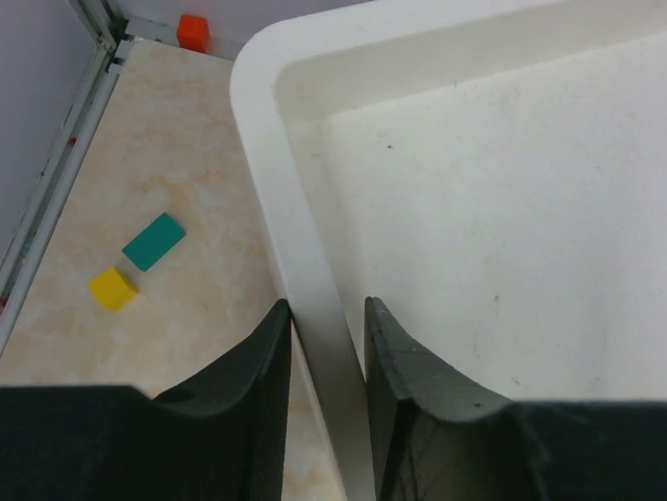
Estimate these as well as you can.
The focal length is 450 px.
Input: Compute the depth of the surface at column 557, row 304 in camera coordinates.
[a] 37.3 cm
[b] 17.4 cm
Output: [b] 17.4 cm
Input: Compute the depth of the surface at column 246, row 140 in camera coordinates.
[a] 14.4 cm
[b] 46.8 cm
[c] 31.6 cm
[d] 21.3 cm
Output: [a] 14.4 cm
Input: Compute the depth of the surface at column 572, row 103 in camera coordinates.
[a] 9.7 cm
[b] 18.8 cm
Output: [b] 18.8 cm
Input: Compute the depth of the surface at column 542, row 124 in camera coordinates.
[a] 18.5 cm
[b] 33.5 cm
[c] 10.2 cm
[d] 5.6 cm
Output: [a] 18.5 cm
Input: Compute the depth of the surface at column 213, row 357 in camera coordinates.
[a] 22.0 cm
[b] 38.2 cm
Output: [b] 38.2 cm
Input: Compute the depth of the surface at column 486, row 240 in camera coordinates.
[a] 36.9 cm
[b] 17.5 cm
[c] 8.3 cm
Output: [b] 17.5 cm
